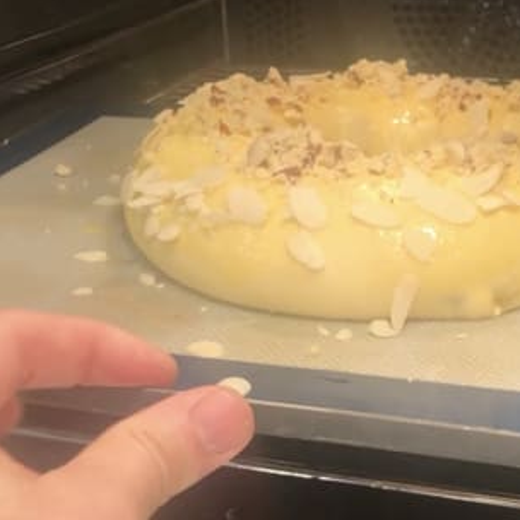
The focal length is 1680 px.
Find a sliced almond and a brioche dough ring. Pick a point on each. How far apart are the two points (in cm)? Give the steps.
Sliced almond: at (447, 206), depth ≈ 66.9 cm
Brioche dough ring: at (385, 194), depth ≈ 67.6 cm
Difference in the image plane ≈ 2.5 cm
Depth difference = 67.6 - 66.9 = 0.7 cm
Total distance = sqrt(difference in the image plane^2 + depth difference^2) = sqrt(2.5^2 + 0.7^2) = 2.6 cm
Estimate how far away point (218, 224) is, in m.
0.683
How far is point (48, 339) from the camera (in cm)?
54.6
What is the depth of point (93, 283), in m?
0.698
